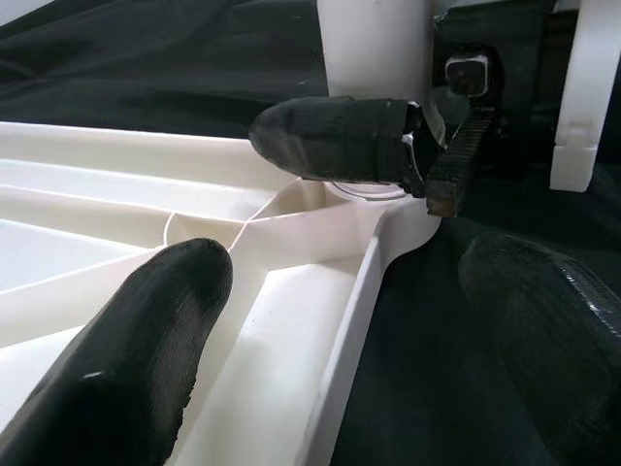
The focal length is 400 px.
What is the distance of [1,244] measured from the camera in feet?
0.699

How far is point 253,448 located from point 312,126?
102 millimetres

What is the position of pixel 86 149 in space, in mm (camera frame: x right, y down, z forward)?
(-138, -49, 238)

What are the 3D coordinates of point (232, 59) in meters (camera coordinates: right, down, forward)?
(-0.067, -0.138, 0.319)

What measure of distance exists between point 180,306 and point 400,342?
0.336 feet

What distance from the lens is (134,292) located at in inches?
2.67

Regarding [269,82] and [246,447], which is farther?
[269,82]

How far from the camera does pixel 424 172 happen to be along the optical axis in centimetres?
12.0

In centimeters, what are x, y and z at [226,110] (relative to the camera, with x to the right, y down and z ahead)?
(-6.1, -8.3, 27.2)

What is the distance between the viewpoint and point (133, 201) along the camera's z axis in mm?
216

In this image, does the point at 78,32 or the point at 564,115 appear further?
the point at 78,32

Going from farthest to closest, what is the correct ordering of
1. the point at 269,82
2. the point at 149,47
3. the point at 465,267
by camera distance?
the point at 149,47
the point at 269,82
the point at 465,267

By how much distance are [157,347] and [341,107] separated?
8.9cm

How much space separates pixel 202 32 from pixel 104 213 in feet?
0.794

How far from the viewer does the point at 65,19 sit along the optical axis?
1.368 ft

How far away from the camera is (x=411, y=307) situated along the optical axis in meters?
0.161

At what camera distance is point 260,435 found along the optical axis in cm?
12.6

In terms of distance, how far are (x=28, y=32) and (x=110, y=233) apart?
0.346 metres

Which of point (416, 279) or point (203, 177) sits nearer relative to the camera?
point (416, 279)

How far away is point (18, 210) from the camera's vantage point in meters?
0.223

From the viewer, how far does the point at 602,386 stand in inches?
2.28

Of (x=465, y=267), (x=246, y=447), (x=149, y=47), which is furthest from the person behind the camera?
(x=149, y=47)

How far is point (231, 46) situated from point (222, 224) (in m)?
0.232
